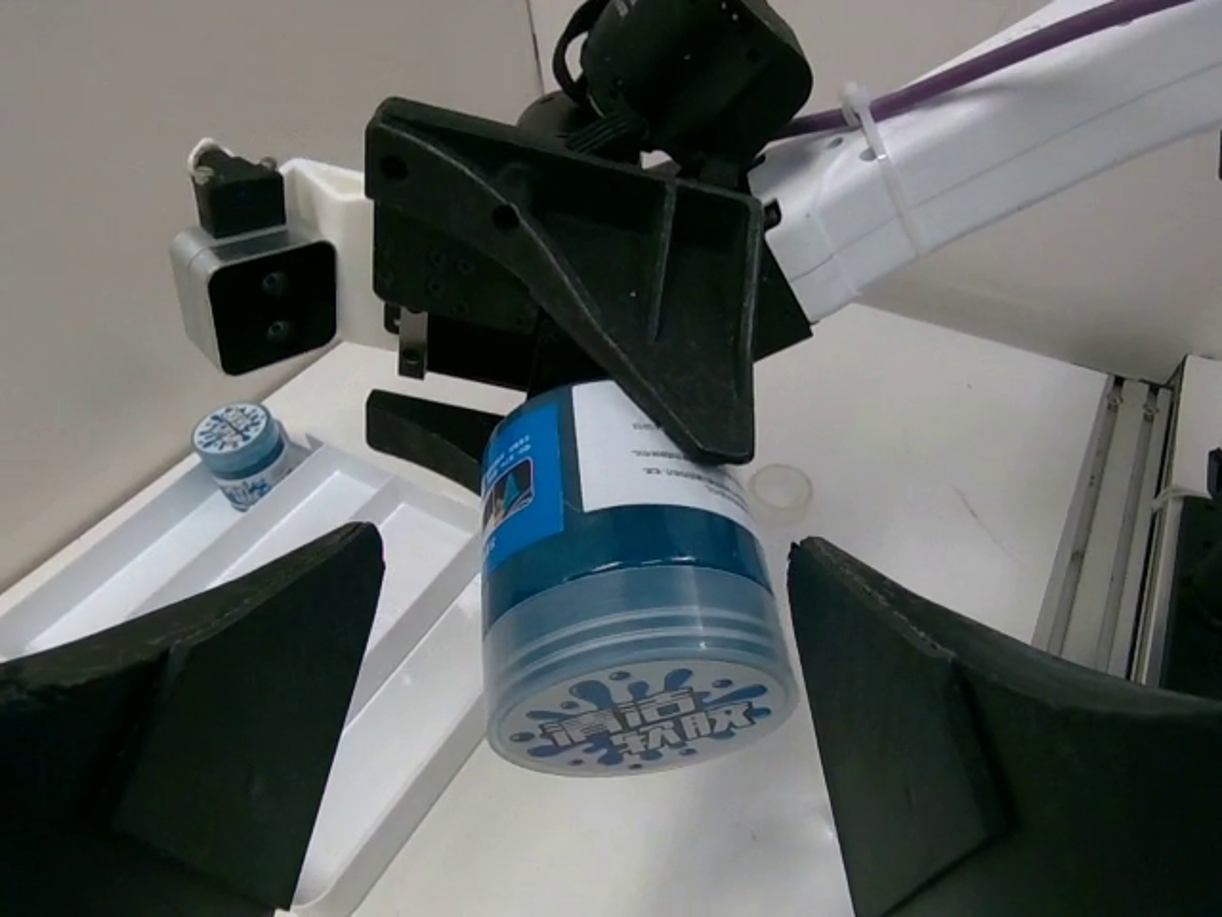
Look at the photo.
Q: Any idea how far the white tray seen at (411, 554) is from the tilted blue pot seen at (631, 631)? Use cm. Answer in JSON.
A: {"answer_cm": 48.7}
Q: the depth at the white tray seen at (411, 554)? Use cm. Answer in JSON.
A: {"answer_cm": 59.2}
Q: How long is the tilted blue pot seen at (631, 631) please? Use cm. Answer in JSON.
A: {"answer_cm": 8.8}
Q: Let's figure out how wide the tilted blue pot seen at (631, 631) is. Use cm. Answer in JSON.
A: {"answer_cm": 5.9}
